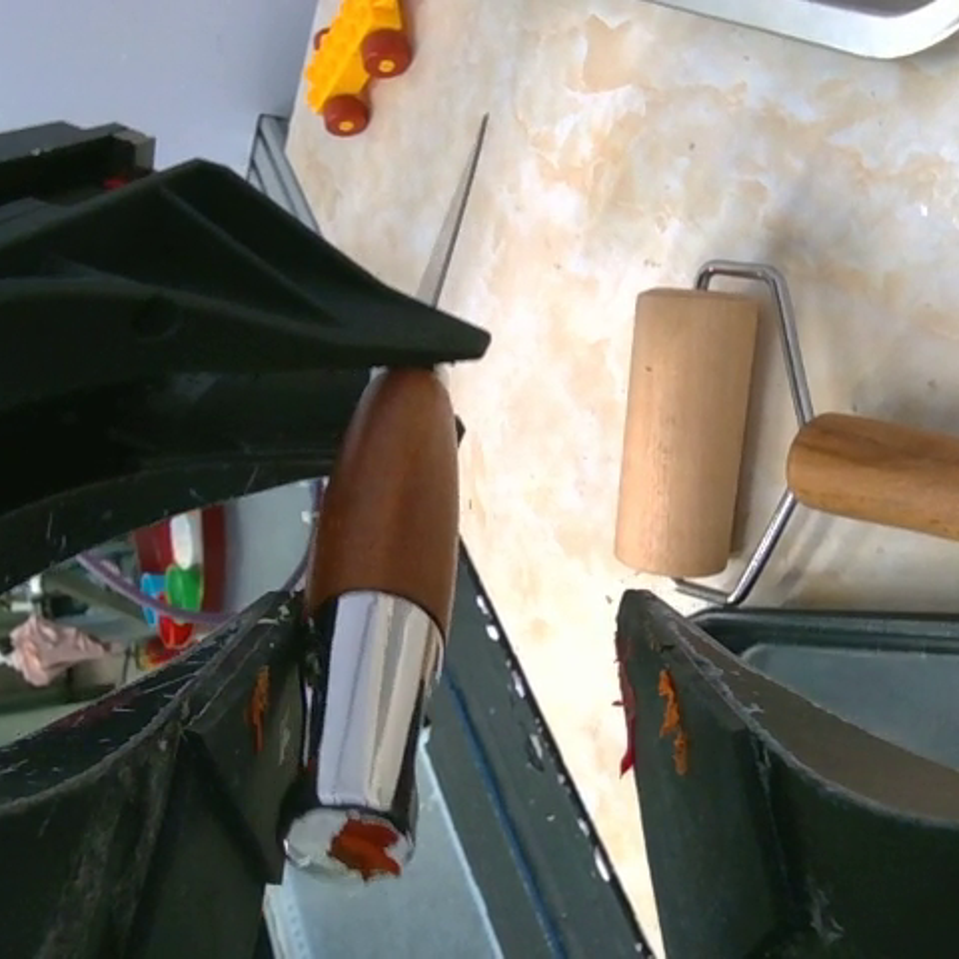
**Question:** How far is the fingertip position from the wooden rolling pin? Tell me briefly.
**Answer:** The distance separating the wooden rolling pin from the fingertips is 6.2 inches.

